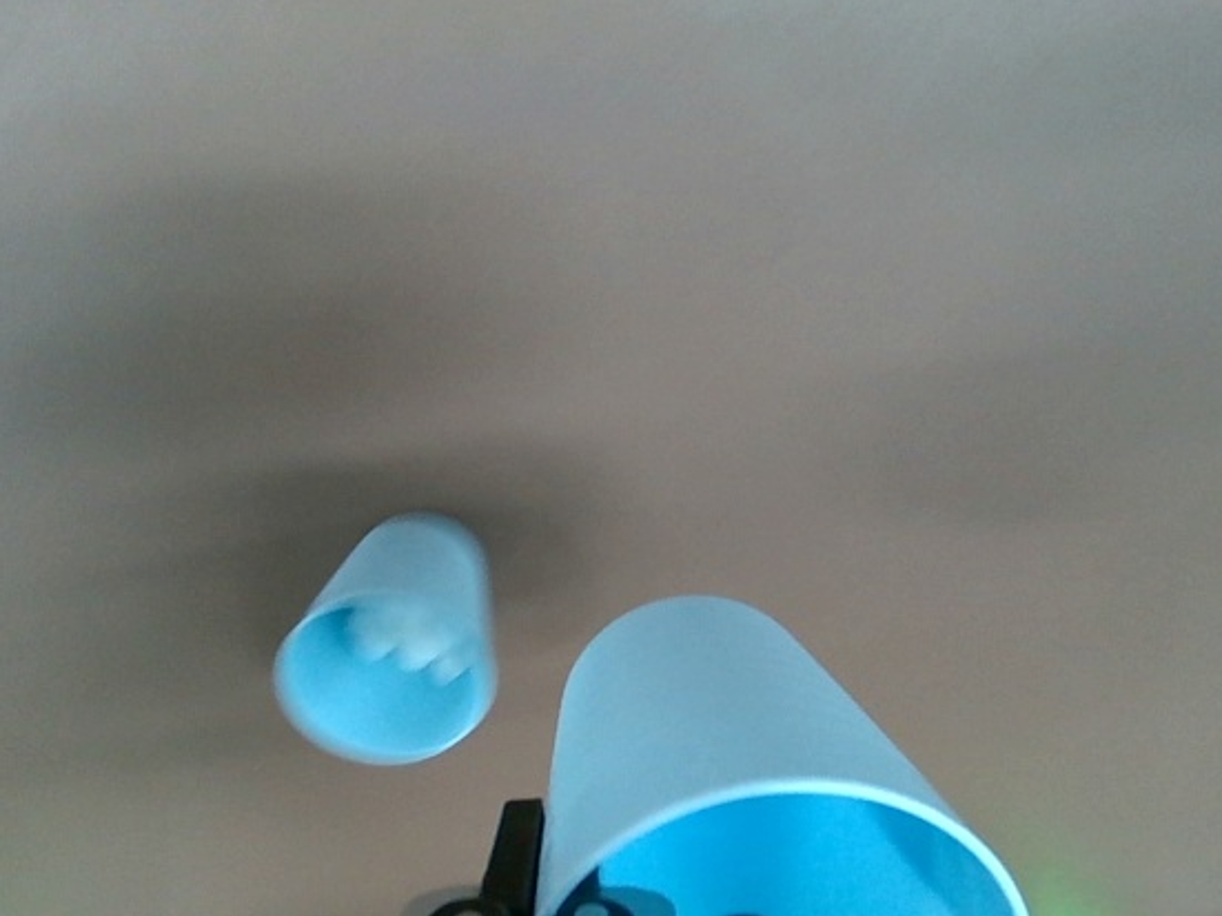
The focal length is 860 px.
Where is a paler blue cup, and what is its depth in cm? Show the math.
Position in the image: (404, 675)
Edge pixels: (326, 588), (487, 709)
Span in pixels = sqrt((487 - 326)^2 + (709 - 588)^2) = 201 px
True span: about 7.4 cm
Depth = focal length * true span / span in pixels = 860 * 7.4 / 201 = 31.7 cm
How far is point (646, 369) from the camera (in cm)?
35.8
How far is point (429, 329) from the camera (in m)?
0.348
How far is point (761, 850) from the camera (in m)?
0.192
